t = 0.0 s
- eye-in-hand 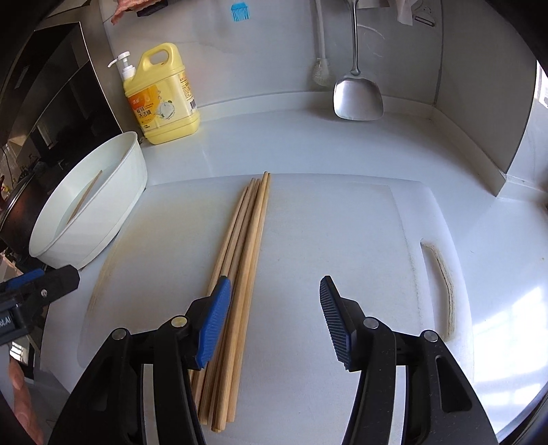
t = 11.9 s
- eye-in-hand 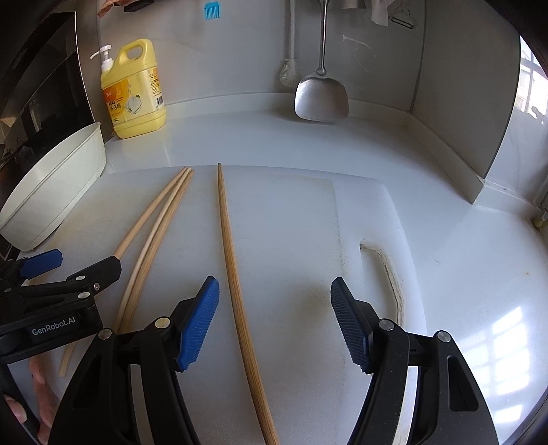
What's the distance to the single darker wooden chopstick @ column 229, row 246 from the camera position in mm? 146
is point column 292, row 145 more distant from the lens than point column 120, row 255 Yes
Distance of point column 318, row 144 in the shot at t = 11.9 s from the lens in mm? 273
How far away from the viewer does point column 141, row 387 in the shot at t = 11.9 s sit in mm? 80
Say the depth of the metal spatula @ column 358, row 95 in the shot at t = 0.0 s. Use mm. 295
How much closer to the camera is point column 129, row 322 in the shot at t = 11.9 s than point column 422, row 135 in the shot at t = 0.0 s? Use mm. 193
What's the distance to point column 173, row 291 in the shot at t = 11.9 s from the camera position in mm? 124
